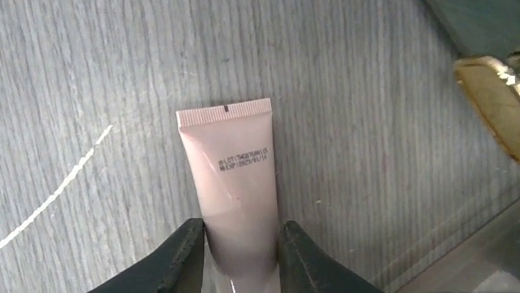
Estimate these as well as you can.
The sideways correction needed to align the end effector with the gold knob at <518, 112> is 7.0cm right.
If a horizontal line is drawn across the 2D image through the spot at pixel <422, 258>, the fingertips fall above it.
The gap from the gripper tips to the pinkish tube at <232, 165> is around 2.4cm.
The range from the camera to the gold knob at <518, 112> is 10.6cm.
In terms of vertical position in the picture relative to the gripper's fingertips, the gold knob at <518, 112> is further up.
